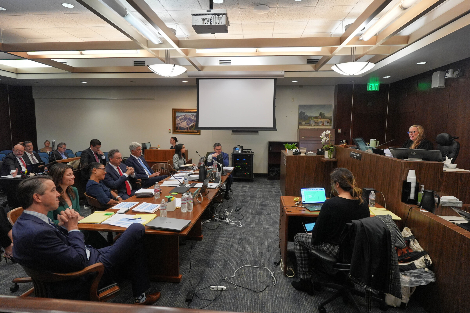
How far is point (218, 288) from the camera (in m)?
2.745
